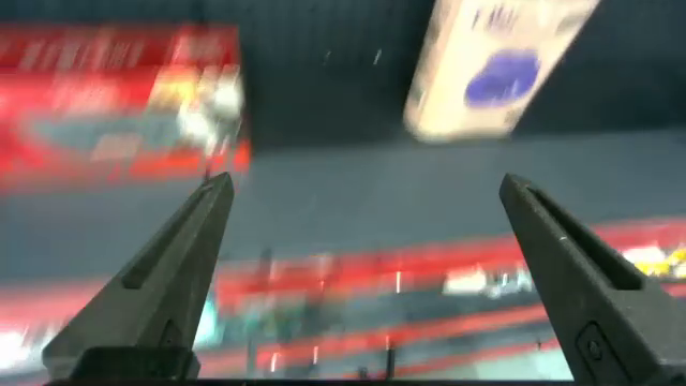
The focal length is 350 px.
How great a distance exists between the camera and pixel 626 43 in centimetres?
54.9

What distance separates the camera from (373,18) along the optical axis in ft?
1.450

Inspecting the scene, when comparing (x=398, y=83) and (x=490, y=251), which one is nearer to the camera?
(x=490, y=251)

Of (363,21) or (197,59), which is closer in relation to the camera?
(197,59)

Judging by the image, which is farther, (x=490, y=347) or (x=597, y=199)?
(x=490, y=347)

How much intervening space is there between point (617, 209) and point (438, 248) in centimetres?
23.7

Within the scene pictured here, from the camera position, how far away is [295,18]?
420mm

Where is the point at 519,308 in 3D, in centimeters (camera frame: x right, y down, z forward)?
(39.3, 24.4, 77.1)

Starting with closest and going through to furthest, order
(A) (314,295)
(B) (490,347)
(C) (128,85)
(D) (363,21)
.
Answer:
(C) (128,85), (A) (314,295), (D) (363,21), (B) (490,347)

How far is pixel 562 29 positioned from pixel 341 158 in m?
0.251

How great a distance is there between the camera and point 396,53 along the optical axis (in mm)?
488

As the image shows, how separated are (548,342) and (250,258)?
1.081 meters

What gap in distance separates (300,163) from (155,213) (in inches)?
6.25

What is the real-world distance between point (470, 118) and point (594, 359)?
14.41 inches

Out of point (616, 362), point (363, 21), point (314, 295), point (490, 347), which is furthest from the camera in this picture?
point (490, 347)

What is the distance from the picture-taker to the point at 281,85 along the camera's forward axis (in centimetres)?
46.7

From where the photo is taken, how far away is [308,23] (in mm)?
427

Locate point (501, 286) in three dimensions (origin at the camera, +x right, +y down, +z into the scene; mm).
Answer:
(348, 194, 761)

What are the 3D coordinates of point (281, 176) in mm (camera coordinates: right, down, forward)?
(-67, -24, 390)

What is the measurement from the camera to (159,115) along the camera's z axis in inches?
11.99

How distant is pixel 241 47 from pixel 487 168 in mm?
337

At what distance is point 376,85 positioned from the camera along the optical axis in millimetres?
490

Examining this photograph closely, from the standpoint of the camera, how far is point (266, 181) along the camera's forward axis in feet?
1.259
